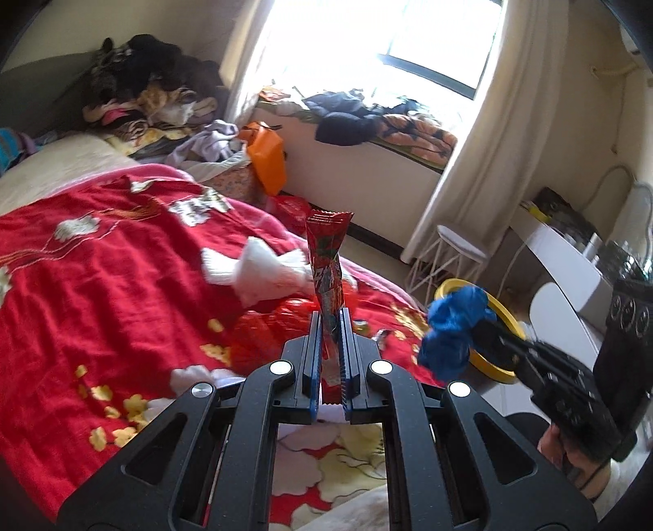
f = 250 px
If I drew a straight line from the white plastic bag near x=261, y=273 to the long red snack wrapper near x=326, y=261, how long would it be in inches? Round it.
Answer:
about 7 inches
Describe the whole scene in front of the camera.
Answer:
A black two-jawed gripper holds a slim red packet above a bed with a red floral cover, where some plastic bags are lying. Behind it, clothes are piled near a bright window with pale curtains. On the right there is a white stool, a yellow-rimmed basin with a blue item, a white table and a hand by another black device.
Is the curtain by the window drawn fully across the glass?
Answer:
No, it is open.
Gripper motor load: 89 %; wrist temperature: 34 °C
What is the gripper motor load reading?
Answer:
The gripper motor load is 89 %.
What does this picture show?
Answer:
It shows a black gripper holding up a narrow, shiny red packet in a cluttered bedroom.
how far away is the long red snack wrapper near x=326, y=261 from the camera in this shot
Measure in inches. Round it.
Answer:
about 4 inches
